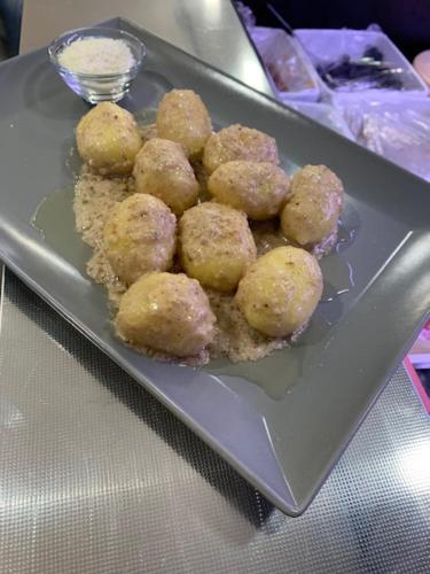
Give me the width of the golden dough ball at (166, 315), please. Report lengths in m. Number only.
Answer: 0.042
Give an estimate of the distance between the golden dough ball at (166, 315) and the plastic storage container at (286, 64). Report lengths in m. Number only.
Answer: 0.447
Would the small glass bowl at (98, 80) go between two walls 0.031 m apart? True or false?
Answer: false
